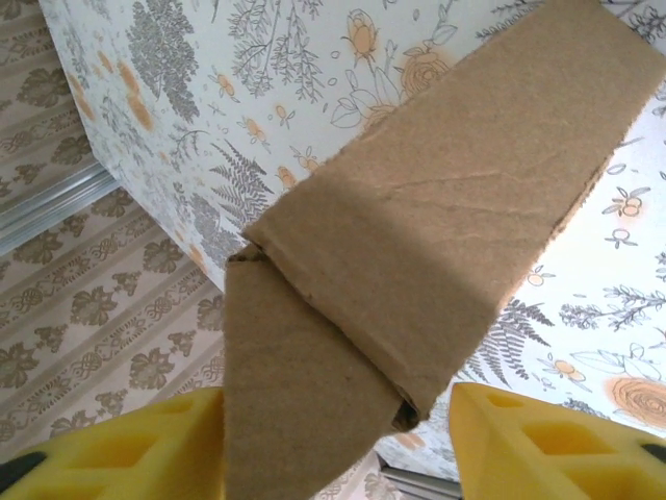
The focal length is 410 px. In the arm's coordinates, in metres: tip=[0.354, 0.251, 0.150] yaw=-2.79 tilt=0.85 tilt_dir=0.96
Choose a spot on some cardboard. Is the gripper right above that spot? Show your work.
Cardboard: pixel (378, 273)
Going straight down, the gripper lands at: (575, 139)
Error right in the picture ≈ -0.004 m
Error up in the picture ≈ 0.032 m (measured parallel to the ground, though from here the point appears below the landing spot)
Picture right, in the arm's axes = (cos(yaw), sin(yaw)) = (cos(-2.79), sin(-2.79)) = (-0.939, -0.344)
Picture up, in the arm's axes = (-sin(yaw), cos(yaw)) = (0.344, -0.939)
Move = error right × picture right + error up × picture up = -0.004 × (-0.939, -0.344) + 0.032 × (0.344, -0.939) = (0.015, -0.029) m
New position = tip + move = (0.354, 0.251) + (0.015, -0.029) = (0.369, 0.222) m
Length of the move = √(0.015² + (-0.029)²) = 0.033 m
Lined up (within 0.02 m)? 0.033 ≥ 0.02, so no
